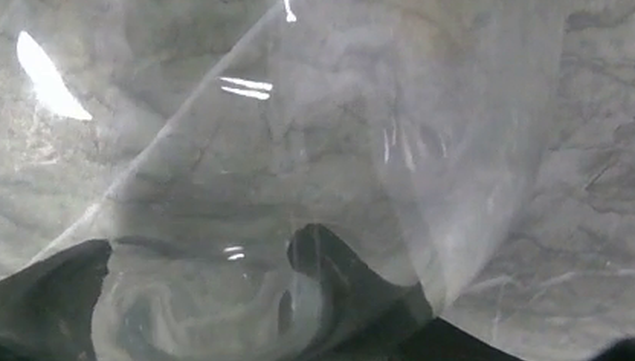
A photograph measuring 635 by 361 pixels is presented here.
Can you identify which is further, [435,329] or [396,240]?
[396,240]

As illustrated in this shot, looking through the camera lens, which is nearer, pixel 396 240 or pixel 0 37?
pixel 0 37

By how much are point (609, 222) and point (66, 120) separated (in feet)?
0.412

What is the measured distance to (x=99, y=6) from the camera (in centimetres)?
13.3

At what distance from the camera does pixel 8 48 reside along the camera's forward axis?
13.6 centimetres

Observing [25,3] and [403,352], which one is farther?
[25,3]

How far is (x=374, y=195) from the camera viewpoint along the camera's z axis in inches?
6.05

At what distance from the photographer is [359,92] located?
0.470ft

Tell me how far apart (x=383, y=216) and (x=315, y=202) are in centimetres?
1.6

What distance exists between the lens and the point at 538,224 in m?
0.159

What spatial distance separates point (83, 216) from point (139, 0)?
53 mm

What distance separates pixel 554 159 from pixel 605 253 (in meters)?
0.028

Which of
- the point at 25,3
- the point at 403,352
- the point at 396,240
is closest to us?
the point at 403,352

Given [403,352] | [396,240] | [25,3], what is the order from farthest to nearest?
1. [396,240]
2. [25,3]
3. [403,352]

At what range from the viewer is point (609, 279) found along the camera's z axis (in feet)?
0.546

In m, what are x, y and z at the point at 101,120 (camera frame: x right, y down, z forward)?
(-0.048, -0.013, 0.142)

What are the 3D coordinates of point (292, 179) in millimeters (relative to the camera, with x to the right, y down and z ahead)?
(-6, 0, 150)

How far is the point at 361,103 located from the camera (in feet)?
0.473

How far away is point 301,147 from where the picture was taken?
0.148 meters

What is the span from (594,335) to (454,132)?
67mm

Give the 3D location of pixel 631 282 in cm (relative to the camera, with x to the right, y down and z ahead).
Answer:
(7.3, 2.4, 16.7)

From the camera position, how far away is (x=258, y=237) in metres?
0.155

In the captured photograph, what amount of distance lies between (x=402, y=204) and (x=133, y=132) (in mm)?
63
